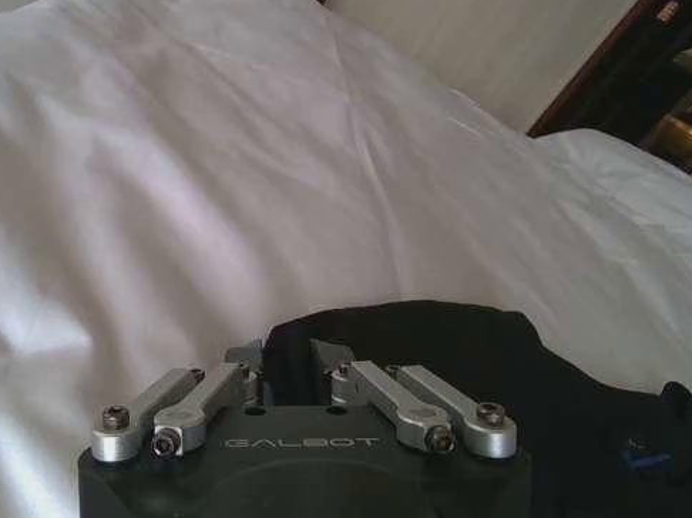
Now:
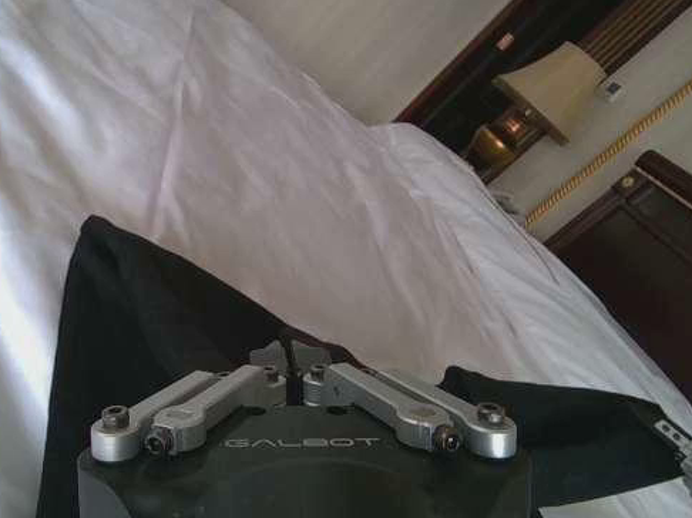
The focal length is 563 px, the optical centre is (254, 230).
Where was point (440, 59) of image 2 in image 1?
[584, 45]
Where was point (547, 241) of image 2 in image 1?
out of view
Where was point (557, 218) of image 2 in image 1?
out of view
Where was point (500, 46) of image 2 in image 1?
[662, 17]
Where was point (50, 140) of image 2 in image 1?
[215, 311]
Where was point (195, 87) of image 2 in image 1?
[377, 140]
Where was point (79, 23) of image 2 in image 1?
[213, 78]
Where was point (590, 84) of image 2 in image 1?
out of view
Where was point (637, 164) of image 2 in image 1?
out of view
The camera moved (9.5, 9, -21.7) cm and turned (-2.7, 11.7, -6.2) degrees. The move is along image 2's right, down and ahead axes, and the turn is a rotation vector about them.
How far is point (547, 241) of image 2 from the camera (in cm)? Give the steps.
Match in image 1: out of view, so can't triangulate
Estimated depth ~ 230.2 cm
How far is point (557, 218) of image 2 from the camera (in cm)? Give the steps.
Match in image 1: out of view, so can't triangulate
Estimated depth ~ 239.7 cm
